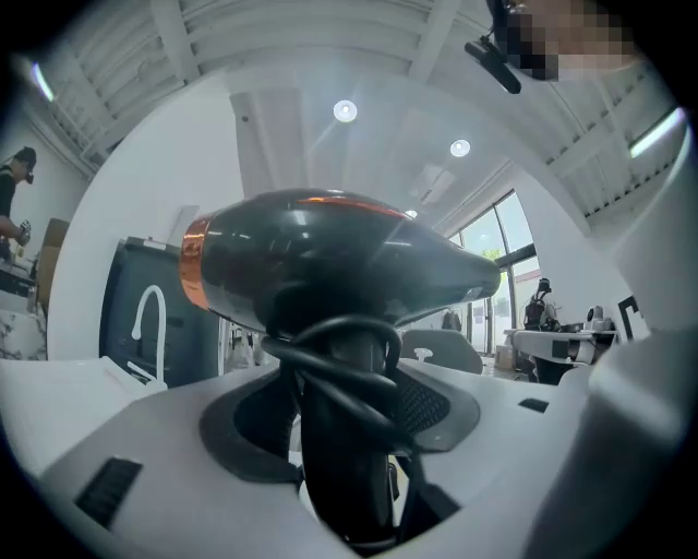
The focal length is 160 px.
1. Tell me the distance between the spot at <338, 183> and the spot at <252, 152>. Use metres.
roughly 3.362 metres
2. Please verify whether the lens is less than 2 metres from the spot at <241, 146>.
No.
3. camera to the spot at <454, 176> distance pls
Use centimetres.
394.9 centimetres or so.
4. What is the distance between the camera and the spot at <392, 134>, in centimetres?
About 362.1 centimetres.
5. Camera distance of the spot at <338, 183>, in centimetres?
Looks like 590.3 centimetres.
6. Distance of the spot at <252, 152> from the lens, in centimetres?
Approximately 434.8 centimetres.
